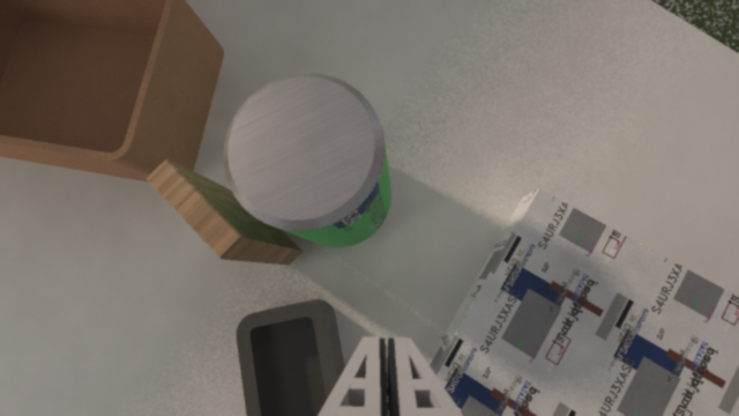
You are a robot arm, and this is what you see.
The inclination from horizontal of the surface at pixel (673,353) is 0°.
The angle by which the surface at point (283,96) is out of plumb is 90°.
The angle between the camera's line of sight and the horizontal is 79°.
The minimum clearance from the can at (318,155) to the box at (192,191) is 9 mm.
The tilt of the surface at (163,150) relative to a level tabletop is 90°.
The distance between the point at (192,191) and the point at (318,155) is 61 mm.
